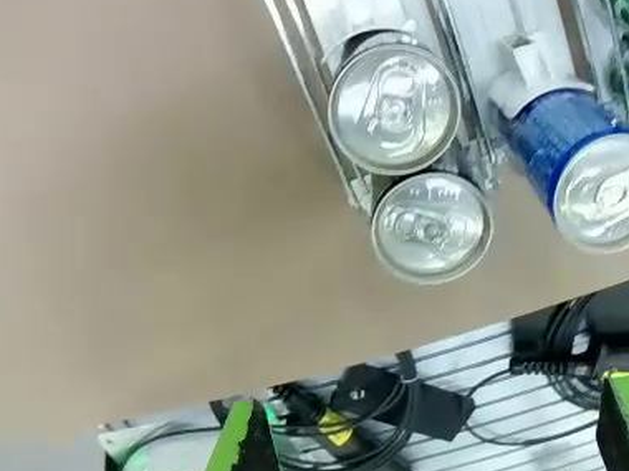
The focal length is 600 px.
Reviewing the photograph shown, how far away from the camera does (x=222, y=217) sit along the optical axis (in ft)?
1.291

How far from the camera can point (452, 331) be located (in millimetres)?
421

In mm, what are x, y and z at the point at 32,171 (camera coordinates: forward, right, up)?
(388, -199, 44)

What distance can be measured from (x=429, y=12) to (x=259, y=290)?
21.7cm

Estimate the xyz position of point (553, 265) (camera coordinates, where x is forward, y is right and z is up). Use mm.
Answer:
(392, 165, -21)

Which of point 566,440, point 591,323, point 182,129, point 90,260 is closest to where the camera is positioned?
point 182,129

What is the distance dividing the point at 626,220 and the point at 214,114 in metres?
0.245

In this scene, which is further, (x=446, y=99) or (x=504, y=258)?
(x=504, y=258)

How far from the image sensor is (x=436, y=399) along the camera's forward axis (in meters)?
0.626

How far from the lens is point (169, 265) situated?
414 millimetres

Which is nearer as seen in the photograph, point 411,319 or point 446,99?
point 446,99

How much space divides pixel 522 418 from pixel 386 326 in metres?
0.324

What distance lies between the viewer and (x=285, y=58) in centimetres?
34.3

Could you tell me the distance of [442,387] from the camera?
2.064 ft

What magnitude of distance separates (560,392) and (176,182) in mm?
470

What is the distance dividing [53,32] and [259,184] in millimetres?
168

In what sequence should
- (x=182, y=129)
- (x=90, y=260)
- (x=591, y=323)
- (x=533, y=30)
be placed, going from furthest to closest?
(x=591, y=323)
(x=90, y=260)
(x=182, y=129)
(x=533, y=30)

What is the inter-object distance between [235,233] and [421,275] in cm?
17.4

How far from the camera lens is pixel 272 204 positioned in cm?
38.7

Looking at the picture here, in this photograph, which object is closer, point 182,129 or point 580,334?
point 182,129

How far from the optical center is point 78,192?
393mm

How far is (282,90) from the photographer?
1.156 ft

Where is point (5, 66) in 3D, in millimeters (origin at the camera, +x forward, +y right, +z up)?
(356, -210, 110)
